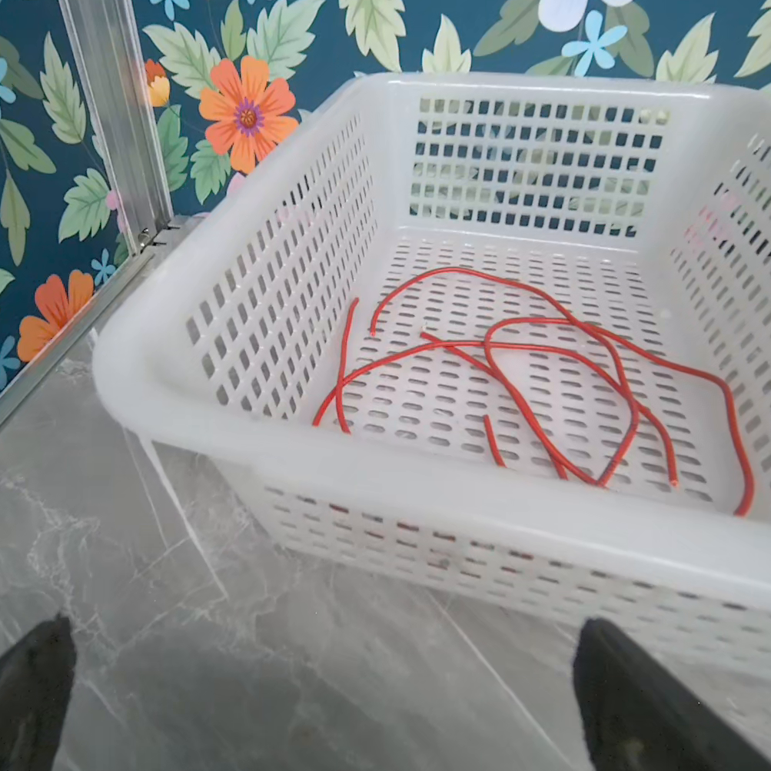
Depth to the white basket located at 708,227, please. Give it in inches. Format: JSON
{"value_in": 12.8}

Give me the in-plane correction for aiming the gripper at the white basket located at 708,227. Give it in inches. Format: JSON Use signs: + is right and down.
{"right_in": 9.4, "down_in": -0.3}

